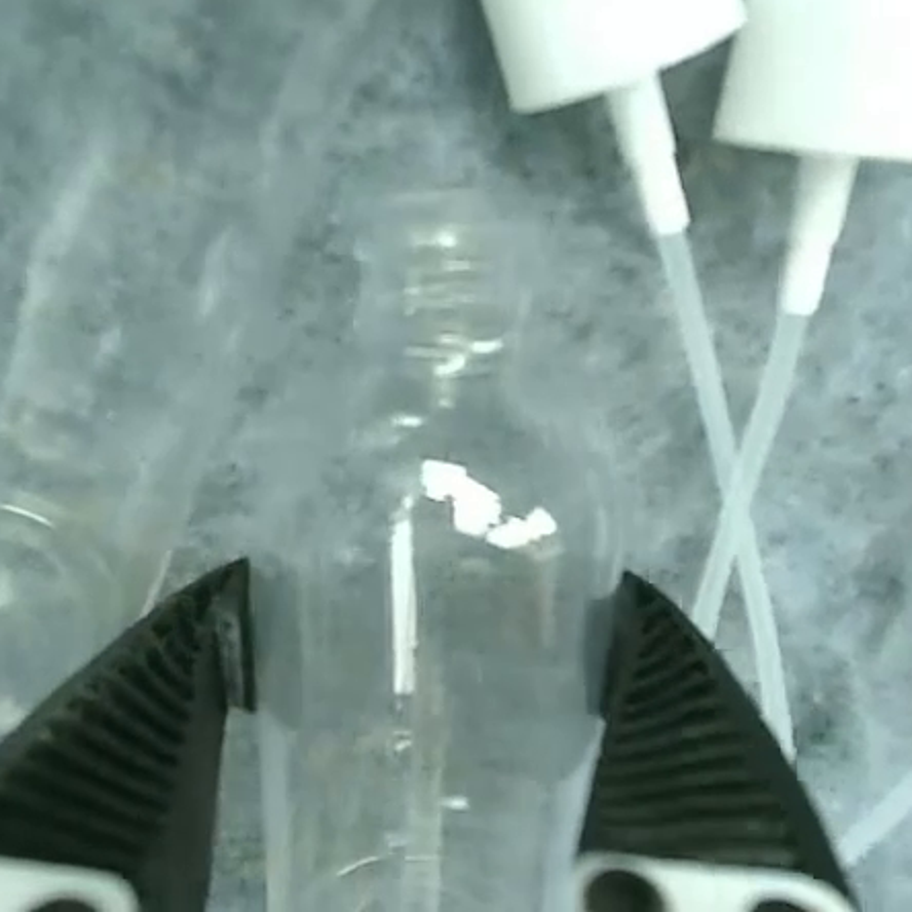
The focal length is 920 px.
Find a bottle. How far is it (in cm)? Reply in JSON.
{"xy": [438, 578], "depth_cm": 12.0}
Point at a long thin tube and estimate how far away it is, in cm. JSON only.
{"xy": [674, 249], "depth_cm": 11.0}
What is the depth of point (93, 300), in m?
0.114
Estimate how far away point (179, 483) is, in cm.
12.4
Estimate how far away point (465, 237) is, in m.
0.110
